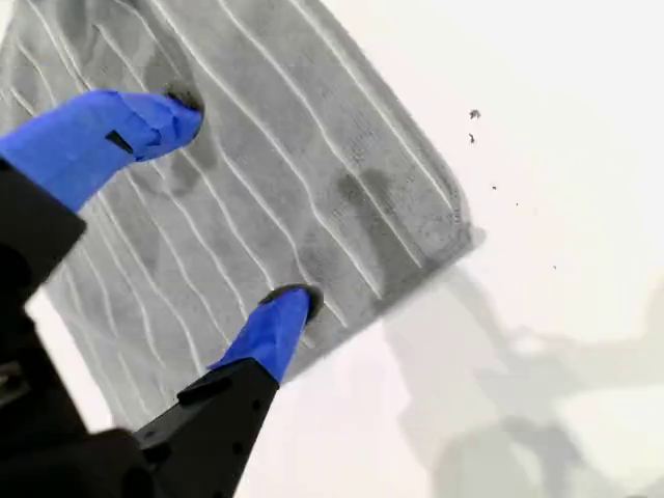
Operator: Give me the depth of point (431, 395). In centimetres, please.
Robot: 21.3 cm
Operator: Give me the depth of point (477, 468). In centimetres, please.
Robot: 20.4 cm
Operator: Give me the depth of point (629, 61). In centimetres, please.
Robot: 16.0 cm
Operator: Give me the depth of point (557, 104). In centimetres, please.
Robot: 17.3 cm
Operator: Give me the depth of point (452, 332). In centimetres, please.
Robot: 20.4 cm
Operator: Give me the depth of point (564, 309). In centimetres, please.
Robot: 18.0 cm
